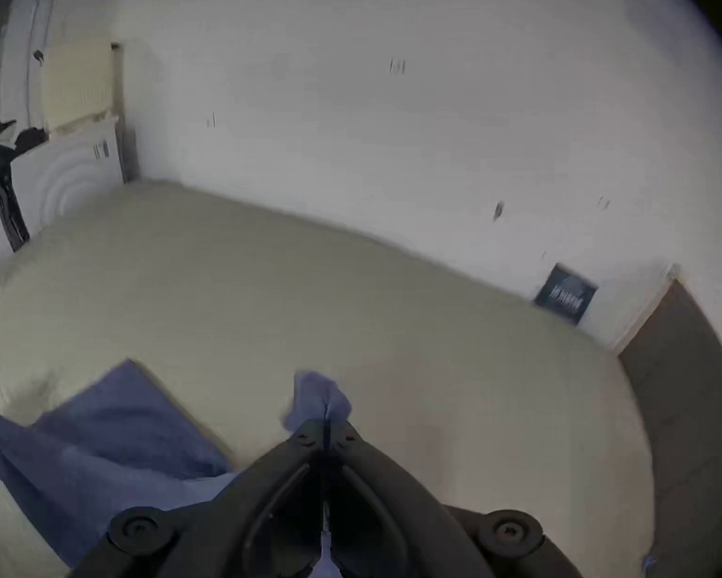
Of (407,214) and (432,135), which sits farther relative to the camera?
(407,214)

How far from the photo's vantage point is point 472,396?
0.383 metres

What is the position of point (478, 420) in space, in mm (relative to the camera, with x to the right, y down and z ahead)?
(185, 195, 349)

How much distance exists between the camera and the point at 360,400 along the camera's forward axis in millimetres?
345

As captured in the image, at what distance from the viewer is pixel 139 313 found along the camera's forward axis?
363mm

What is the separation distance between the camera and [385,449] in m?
0.295

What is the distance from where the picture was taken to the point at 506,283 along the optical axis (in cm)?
70.1

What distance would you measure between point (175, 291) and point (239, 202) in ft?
1.606

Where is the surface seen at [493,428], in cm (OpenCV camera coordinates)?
(21.0, 20.7, 34.1)

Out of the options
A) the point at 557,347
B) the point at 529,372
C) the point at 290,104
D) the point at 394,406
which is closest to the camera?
the point at 394,406

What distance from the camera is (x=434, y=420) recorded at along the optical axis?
0.341 meters

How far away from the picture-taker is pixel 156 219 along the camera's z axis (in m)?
0.635

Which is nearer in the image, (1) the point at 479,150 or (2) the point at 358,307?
(2) the point at 358,307

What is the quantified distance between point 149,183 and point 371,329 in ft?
4.037

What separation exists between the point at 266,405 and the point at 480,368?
36.1cm

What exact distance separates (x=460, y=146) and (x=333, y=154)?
1.107 ft

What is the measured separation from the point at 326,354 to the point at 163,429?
0.850 ft

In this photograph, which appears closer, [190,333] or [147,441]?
[147,441]

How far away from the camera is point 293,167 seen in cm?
73.7

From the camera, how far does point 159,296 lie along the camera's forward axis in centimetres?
40.8

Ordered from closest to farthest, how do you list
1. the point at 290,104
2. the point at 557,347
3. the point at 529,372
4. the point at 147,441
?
the point at 147,441, the point at 529,372, the point at 557,347, the point at 290,104

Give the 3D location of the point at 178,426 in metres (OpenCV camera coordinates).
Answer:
(-0.222, 0.168, 0.244)

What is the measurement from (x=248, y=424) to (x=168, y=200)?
88.5cm
